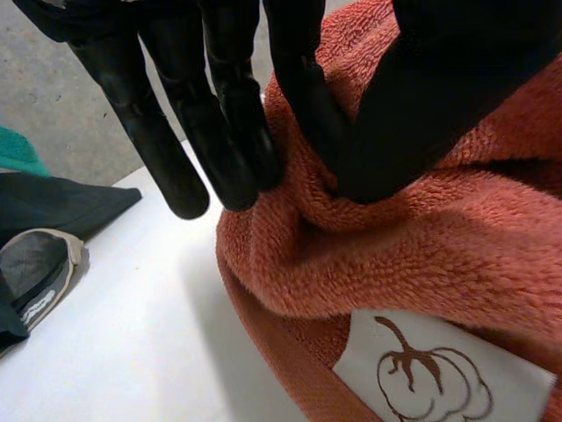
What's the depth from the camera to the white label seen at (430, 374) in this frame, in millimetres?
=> Approx. 90 mm.
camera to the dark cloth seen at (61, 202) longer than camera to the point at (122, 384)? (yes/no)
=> Yes.
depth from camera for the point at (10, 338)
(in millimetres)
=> Approx. 237 mm.
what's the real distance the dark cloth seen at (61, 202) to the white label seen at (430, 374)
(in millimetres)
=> Approx. 373 mm.
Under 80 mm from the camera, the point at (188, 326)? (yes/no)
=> No.
